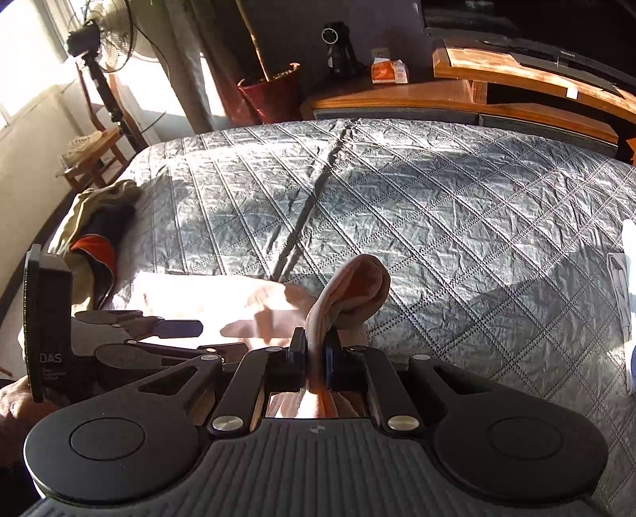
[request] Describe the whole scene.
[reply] A black gripper reaches over a bed or similar flat surface covered by a shiny silver-grey quilted cover, with pale pink fabric between its jaws. Behind it are a wooden stand with a dark screen, a potted plant and a small orange and white box. A fan and a small wooden chair or stool stand near the bright window at the left.
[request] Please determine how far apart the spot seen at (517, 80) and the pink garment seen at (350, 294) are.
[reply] 903 mm
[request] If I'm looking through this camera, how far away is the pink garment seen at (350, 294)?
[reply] 148 mm
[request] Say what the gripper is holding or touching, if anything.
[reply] The gripper is pinching a piece of soft, pale pink fabric between its jaws.
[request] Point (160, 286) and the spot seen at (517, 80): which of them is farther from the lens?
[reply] The spot seen at (517, 80)
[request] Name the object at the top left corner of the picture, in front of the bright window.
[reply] It is an electric fan on a dark stand.
